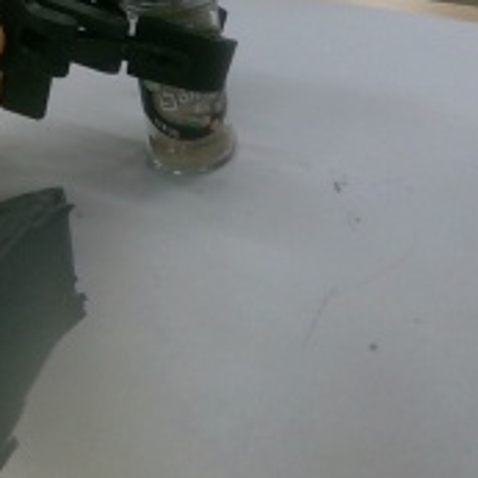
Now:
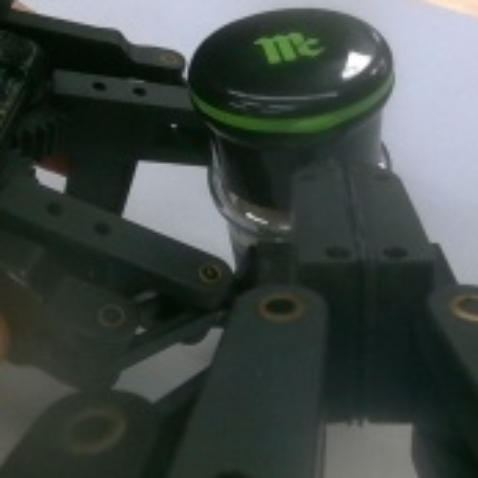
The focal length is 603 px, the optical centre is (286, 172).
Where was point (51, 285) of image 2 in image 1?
[14, 12]
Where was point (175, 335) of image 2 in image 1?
[85, 53]
